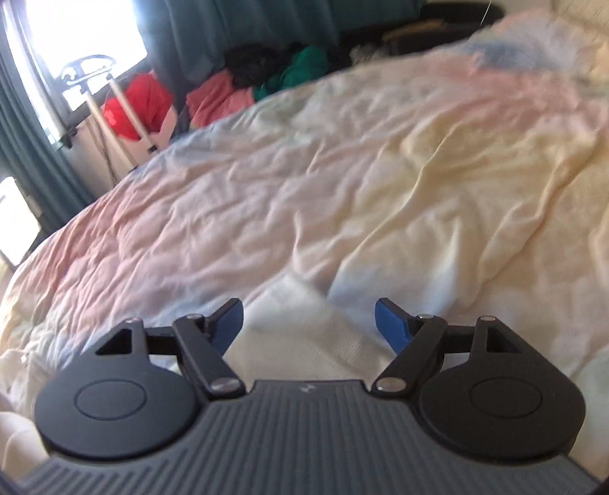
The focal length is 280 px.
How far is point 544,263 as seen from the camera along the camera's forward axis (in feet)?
0.536

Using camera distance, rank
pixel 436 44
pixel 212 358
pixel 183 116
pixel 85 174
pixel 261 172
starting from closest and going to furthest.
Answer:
pixel 212 358 < pixel 261 172 < pixel 436 44 < pixel 183 116 < pixel 85 174

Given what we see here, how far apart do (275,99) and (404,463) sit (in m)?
0.543

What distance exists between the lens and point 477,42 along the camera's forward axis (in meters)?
0.508

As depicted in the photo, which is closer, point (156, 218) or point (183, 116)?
point (156, 218)

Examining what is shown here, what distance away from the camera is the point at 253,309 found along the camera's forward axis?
19.7 centimetres

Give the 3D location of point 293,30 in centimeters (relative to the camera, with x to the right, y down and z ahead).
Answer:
(-8.4, -105.8, 117.6)

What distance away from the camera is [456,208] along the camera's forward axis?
0.720 feet

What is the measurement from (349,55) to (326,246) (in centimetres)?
114.2

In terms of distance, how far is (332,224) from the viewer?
24.8cm

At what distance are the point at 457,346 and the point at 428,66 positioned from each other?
55.9 centimetres

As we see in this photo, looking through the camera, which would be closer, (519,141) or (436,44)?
(519,141)

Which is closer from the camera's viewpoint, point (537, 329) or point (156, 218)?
point (537, 329)

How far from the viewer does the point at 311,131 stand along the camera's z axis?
0.383m

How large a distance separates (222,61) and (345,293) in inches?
56.63

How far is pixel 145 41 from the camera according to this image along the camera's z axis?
960 mm

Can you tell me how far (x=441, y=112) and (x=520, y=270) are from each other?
0.774 ft

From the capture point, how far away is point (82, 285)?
31.7cm

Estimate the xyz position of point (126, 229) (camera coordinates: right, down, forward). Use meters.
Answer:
(-0.279, -0.011, 0.366)

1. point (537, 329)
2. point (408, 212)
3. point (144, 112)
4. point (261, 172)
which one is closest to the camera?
point (537, 329)

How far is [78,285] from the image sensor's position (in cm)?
32.3

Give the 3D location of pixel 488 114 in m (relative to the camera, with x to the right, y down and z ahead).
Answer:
(0.233, -0.160, 0.291)

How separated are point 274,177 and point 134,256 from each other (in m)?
0.208
